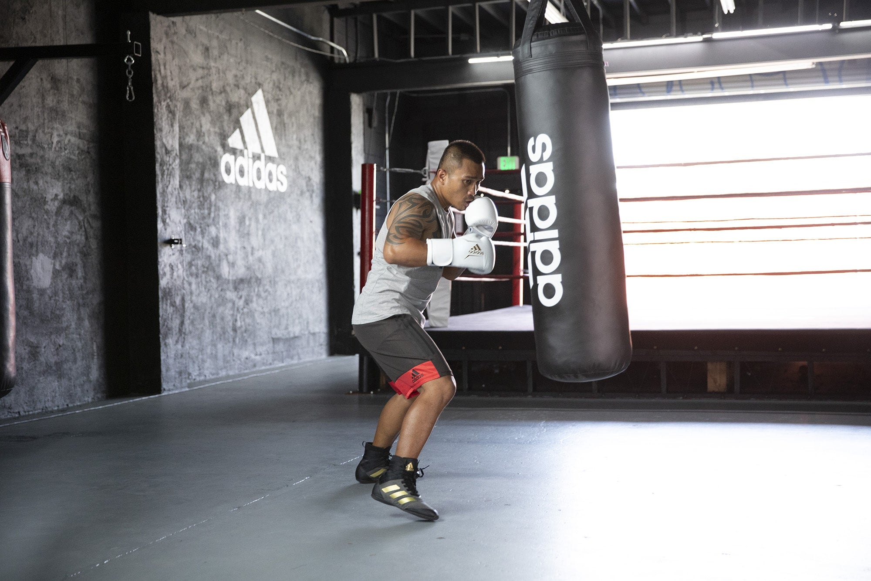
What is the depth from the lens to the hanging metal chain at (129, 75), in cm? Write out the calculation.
Edges: (129, 55), (129, 101)
True size parallel to the image plane ≈ 27.0 cm
Apparent size = 101 - 55 = 46 px
Focal length ≈ 800 px
Distance = focal length · true size / apparent size = 800 · 27.0 / 46 = 469.6 cm
